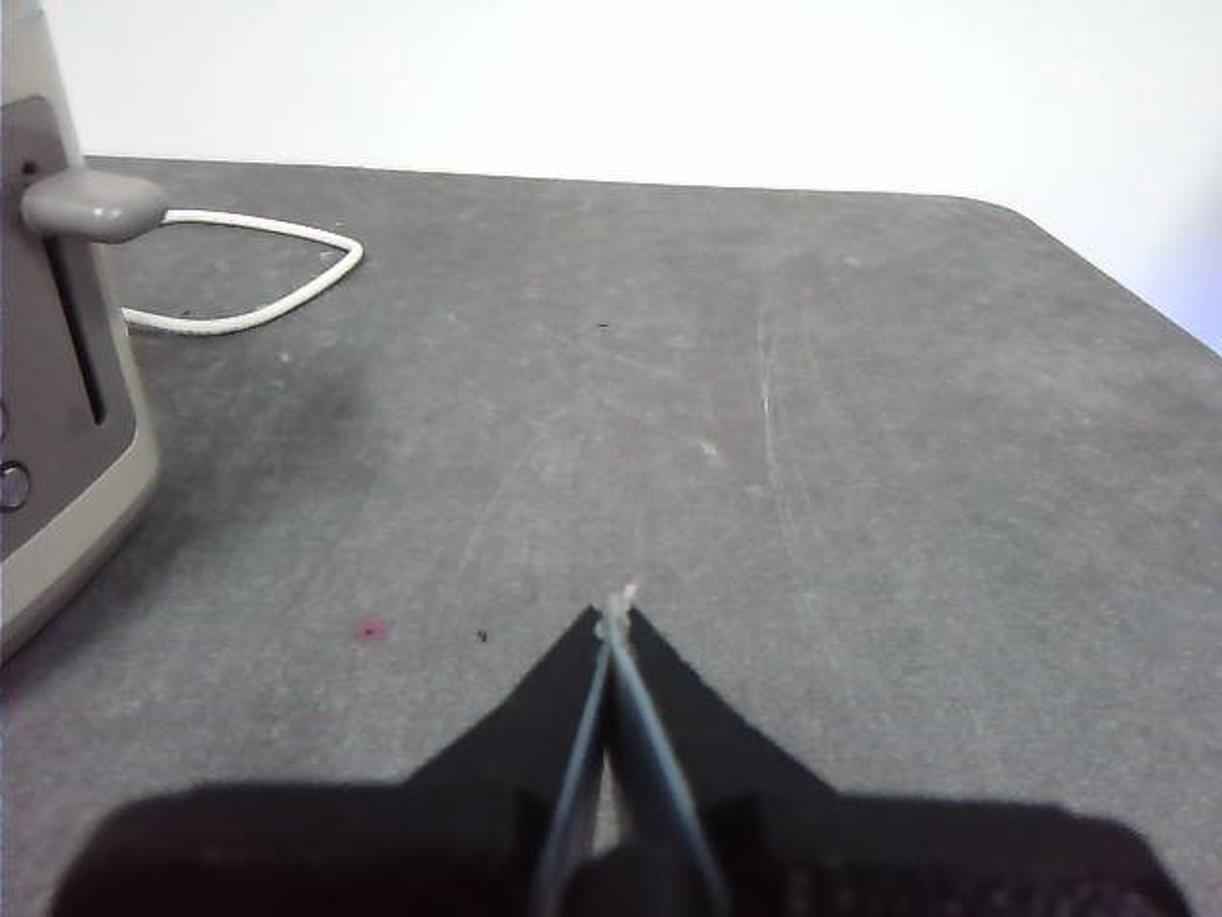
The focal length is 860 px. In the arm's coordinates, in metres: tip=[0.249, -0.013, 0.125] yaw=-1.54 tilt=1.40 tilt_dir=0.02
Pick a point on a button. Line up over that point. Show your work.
Button: pixel (14, 478)
Going straight down, the gripper lands: below the image
Error right in the image ≈ -0.164 m
Error up in the image ≈ 0.097 m
Image right, in the arm's axes = (cos(yaw), sin(yaw)) = (cos(-1.54), sin(-1.54)) = (0.031, -1.000)
Image up, in the arm's axes = (-sin(yaw), cos(yaw)) = (1.000, 0.031)
Move = error right × image right + error up × image up = -0.164 × (0.031, -1.000) + 0.097 × (1.000, 0.031) = (0.092, 0.167) m
New position = tip + move = (0.249, -0.013) + (0.092, 0.167) = (0.341, 0.154) m
Length of the move = √(0.092² + 0.167²) = 0.191 m
Already lined up (within 0.02 m)? 0.191 ≥ 0.02, so no
